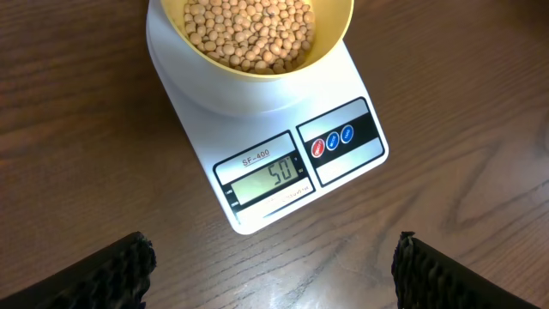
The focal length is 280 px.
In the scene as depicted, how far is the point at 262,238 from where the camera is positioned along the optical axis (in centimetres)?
23.7

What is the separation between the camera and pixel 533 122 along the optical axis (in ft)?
0.997

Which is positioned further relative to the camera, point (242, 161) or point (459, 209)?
point (459, 209)

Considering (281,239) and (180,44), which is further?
(281,239)

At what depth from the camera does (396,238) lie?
0.855 feet

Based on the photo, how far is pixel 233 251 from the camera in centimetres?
23.1

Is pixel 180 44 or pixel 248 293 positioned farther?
pixel 248 293

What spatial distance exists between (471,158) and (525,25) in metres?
0.174

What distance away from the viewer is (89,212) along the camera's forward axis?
21.3cm

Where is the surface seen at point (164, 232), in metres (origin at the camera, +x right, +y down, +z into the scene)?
(-0.091, 0.062, 0.222)

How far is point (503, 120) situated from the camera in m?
0.296

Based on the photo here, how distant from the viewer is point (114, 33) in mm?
228

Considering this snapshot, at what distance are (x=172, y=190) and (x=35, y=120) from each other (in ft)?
0.379

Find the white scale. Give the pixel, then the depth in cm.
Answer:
(256, 120), 22.0 cm

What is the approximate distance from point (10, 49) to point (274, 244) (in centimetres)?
25.7

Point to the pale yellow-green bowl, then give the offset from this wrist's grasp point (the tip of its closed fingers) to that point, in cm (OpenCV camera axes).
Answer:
[337, 39], offset (3.9, -10.7, 8.1)

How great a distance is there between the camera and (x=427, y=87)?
282 mm

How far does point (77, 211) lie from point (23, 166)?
0.168 ft

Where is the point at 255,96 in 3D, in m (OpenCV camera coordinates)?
(-0.016, -0.043, 0.205)
